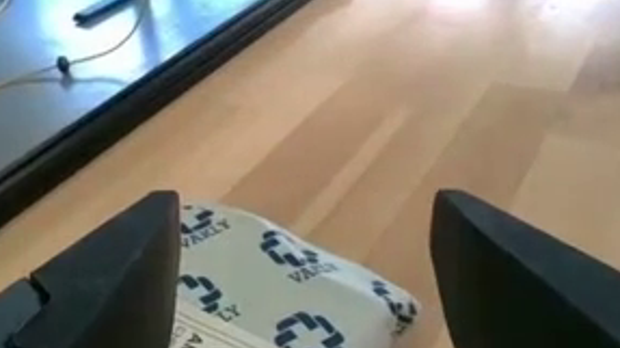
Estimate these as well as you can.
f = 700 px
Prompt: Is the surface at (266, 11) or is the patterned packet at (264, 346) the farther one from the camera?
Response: The surface at (266, 11)

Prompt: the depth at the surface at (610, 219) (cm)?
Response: 37.1 cm

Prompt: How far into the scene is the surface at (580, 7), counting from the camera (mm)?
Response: 588 mm

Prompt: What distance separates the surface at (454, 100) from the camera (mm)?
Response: 481 mm

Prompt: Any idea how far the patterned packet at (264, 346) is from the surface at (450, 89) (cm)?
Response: 28.8 cm

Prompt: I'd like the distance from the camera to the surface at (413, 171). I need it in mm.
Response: 416 mm

